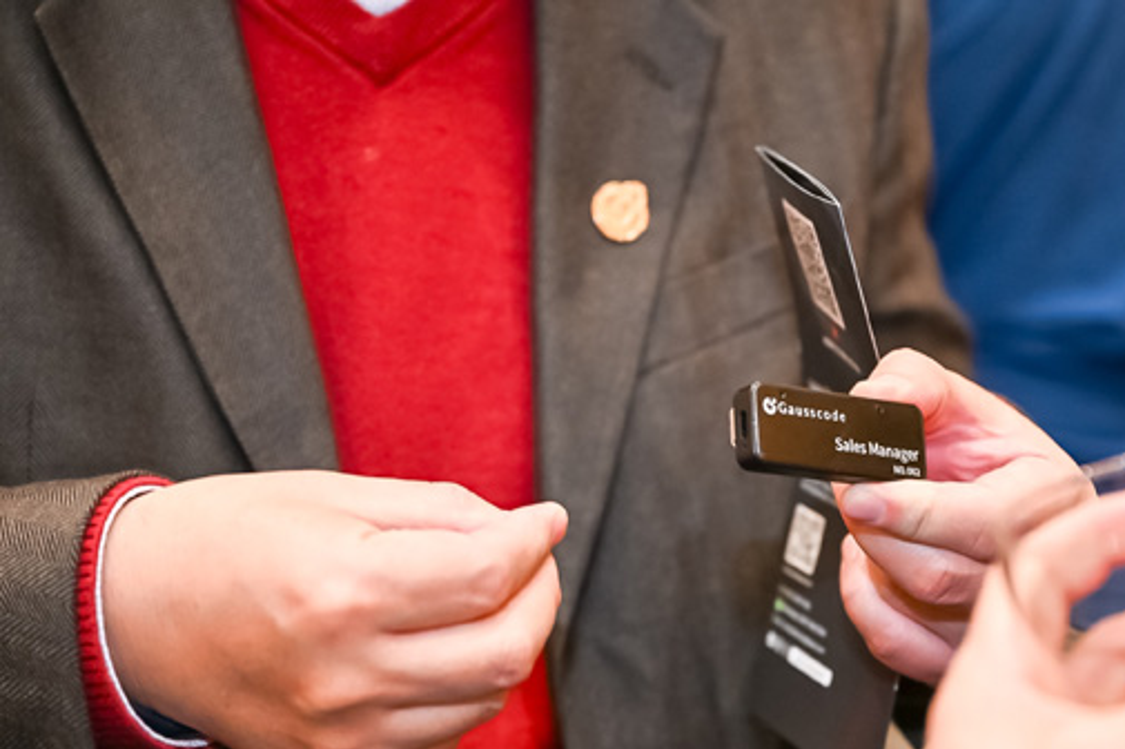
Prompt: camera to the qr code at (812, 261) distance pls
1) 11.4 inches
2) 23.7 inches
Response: 2

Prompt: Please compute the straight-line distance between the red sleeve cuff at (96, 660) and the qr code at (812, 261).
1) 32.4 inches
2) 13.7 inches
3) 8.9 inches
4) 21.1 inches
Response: 3

